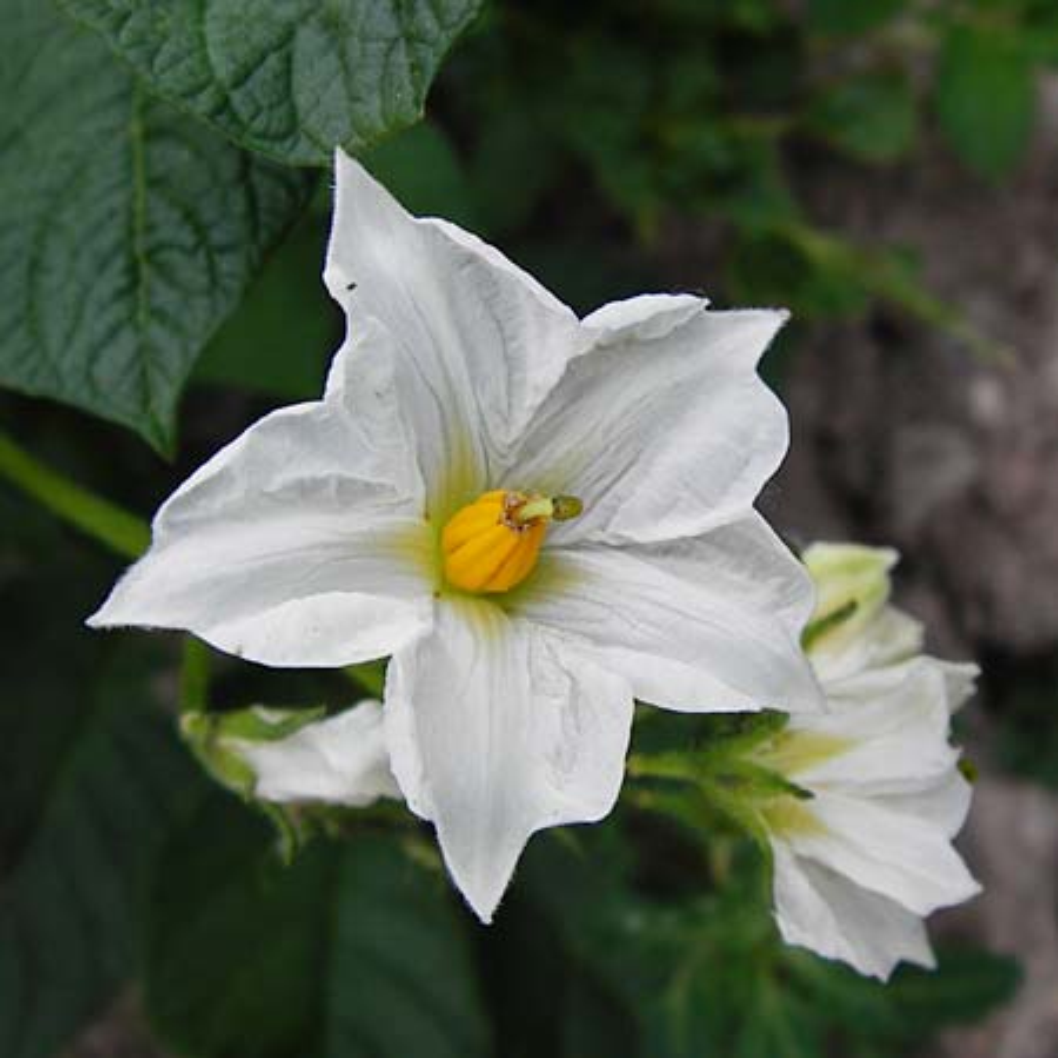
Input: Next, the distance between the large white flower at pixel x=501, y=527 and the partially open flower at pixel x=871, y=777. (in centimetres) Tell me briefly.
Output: I get 2.4 centimetres.
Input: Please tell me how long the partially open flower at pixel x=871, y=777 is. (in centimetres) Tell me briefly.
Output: 2.1 centimetres.
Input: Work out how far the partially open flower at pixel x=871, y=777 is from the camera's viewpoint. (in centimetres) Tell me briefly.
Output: Its depth is about 14.5 centimetres.
